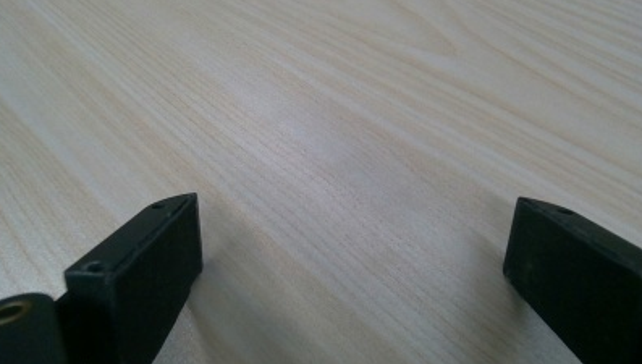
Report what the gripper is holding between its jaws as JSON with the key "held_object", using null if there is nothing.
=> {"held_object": null}
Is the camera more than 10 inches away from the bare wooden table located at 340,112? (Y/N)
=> N
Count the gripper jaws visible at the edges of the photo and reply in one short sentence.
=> There are two gripper jaws visible.
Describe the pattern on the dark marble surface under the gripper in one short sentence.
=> The surface is not dark marble; it is pale with a streaky wood-grain pattern.
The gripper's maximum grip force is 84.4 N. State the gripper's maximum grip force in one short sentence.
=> The gripper's maximum grip force is 84.4 N.
